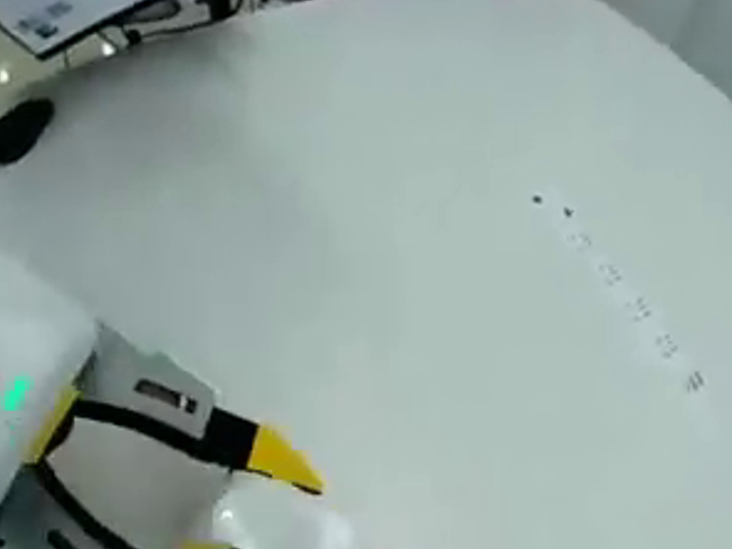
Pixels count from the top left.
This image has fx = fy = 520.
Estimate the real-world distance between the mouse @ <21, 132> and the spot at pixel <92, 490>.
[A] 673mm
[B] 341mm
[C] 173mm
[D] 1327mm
[B]
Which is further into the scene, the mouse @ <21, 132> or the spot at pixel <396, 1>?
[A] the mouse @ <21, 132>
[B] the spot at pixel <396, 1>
[B]
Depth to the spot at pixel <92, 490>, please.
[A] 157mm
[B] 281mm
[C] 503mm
[B]
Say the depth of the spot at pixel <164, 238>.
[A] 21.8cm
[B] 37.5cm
[B]
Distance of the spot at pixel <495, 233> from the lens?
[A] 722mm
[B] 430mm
[B]
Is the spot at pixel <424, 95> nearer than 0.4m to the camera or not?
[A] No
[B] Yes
[A]
